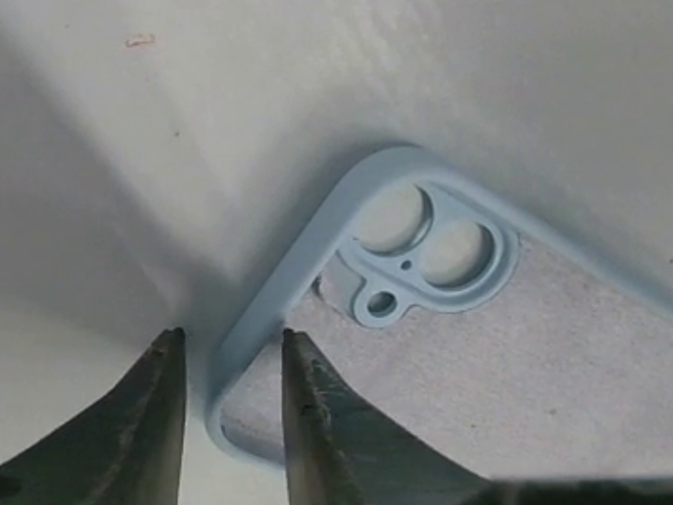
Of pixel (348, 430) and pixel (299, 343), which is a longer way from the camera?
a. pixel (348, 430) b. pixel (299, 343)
b.
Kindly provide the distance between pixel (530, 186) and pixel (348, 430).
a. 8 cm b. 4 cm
a.
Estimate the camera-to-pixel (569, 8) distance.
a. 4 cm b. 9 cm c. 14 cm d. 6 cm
c.
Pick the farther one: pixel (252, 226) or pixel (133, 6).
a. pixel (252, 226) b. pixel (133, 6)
a.
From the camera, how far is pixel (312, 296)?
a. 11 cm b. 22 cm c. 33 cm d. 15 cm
d.
